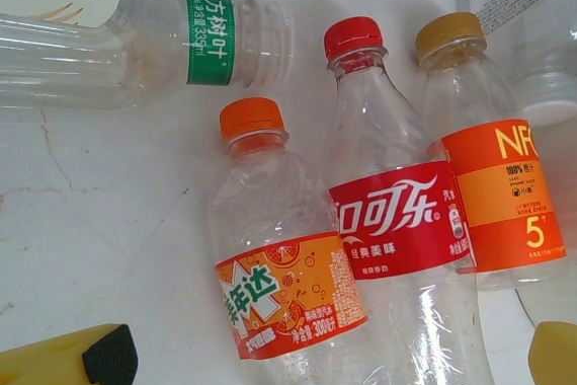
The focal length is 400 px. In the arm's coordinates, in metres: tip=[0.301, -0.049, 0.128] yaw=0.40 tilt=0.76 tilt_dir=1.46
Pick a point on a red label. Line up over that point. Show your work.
Red label: at (401, 223)
Where the gripper would land: (261, 318)
Error right in the picture ≈ 0.059 m
Error up in the picture ≈ 0.038 m
Picture right, in the arm's axes = (cos(yaw), sin(yaw)) = (cos(0.40), sin(0.40)) = (0.921, 0.389)
Picture up, in the arm's axes = (-sin(yaw), cos(yaw)) = (-0.389, 0.921)
Move = error right × picture right + error up × picture up = 0.059 × (0.921, 0.389) + 0.038 × (-0.389, 0.921) = (0.040, 0.058) m
Goal = tip + move = (0.301, -0.049) + (0.040, 0.058) = (0.341, 0.009) m
Length of the move = √(0.040² + 0.058²) = 0.070 m
Lined up before the move (within 0.02 m)? 0.070 ≥ 0.02, so no
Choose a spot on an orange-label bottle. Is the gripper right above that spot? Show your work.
Orange-label bottle: at (496, 165)
Where the gripper would land: (261, 318)
Error right in the picture ≈ 0.120 m
Error up in the picture ≈ 0.070 m
Picture right, in the arm's axes = (cos(yaw), sin(yaw)) = (cos(0.40), sin(0.40)) = (0.921, 0.389)
Picture up, in the arm's axes = (-sin(yaw), cos(yaw)) = (-0.389, 0.921)
Move = error right × picture right + error up × picture up = 0.120 × (0.921, 0.389) + 0.070 × (-0.389, 0.921) = (0.083, 0.111) m
Goal = tip + move = (0.301, -0.049) + (0.083, 0.111) = (0.384, 0.062) m
Length of the move = √(0.083² + 0.111²) = 0.139 m
Lined up (within 0.02 m)? 0.139 ≥ 0.02, so no
